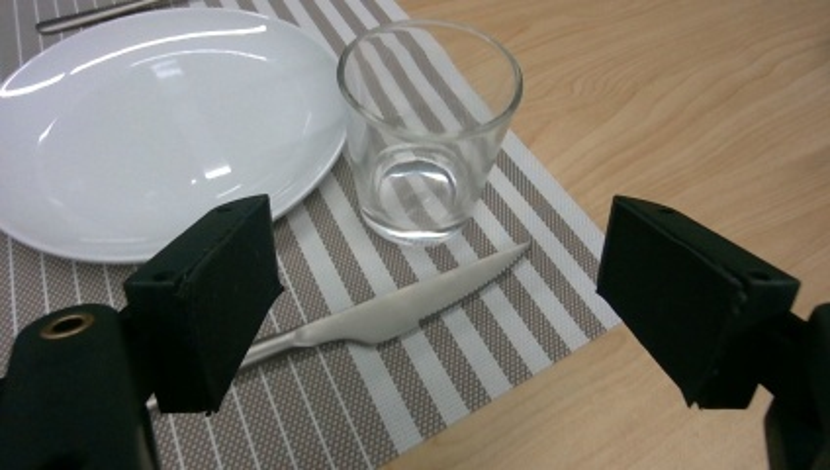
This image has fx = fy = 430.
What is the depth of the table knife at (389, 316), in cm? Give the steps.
Physical size ≈ 1.9 cm
Endpoints: (382, 296), (396, 335)
Apparent size = √((396 - 382)² + (335 - 296)²) = 41 px
Depth = focal length · physical size / apparent size = 430 · 1.9 / 41 = 19.9 cm
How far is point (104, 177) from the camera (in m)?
0.231
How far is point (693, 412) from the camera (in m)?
0.188
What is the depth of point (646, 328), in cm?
8.9
